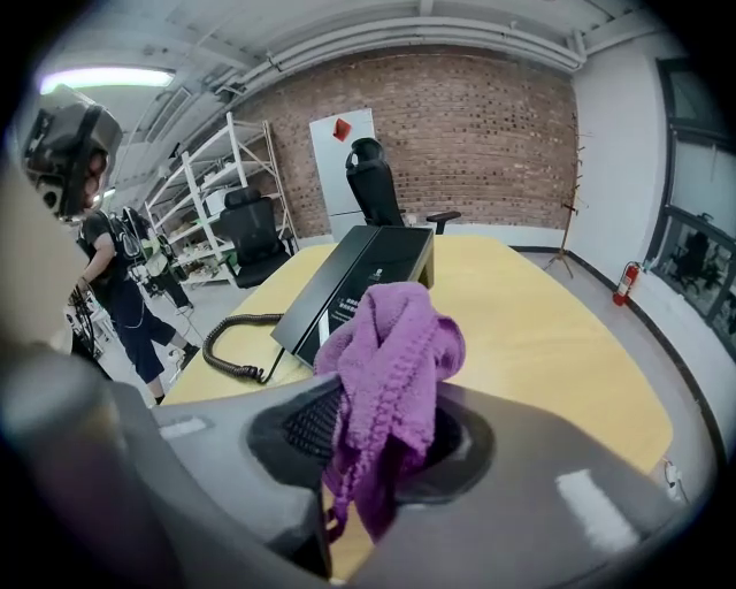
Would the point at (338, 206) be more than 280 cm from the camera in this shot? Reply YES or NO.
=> NO
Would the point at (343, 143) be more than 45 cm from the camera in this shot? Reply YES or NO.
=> YES
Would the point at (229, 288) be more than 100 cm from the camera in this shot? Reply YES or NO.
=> YES
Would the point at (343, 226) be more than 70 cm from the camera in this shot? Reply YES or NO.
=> YES
